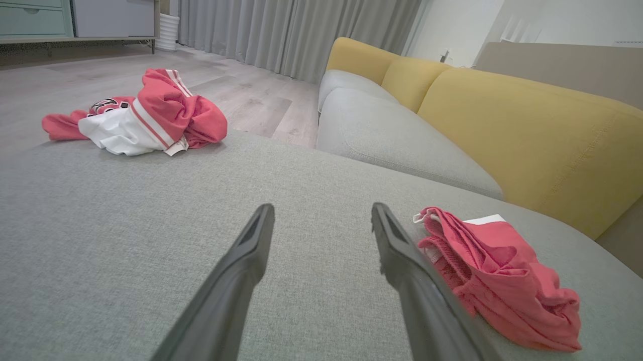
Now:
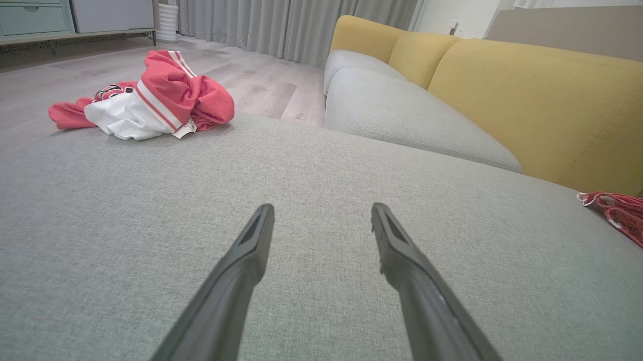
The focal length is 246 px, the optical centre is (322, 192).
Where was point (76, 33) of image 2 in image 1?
[75, 37]
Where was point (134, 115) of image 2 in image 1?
[128, 132]
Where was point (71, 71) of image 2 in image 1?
[66, 74]
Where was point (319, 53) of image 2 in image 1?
[316, 71]
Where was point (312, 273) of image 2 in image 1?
[291, 297]
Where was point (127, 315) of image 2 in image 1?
[107, 334]
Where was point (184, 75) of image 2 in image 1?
[180, 94]
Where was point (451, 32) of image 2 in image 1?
[441, 59]
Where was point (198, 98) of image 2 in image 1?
[192, 117]
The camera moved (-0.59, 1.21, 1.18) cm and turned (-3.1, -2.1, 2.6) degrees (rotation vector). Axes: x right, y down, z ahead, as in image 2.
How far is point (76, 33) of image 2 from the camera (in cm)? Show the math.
In image 1: (75, 37)
Lens distortion: too large to triangulate
Depth by eye: about 152.7 cm
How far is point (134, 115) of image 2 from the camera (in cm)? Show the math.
In image 1: (128, 132)
Lens distortion: small
Corrected for the turn = (128, 132) rotated by (3.1, 2.1, -2.6) degrees = (137, 128)
Parallax in y = 128 - 115 = 13 px
Pixels from centre = 128 - 192 = -64 px
Depth = (focal length * move down - pixels from centre * move ahead) / parallax = (246 * 1.21 - (-64) * 1.18) / 13 = (297.66 - (-75.52)) / 13 = 373.18 / 13 = 28.7 cm
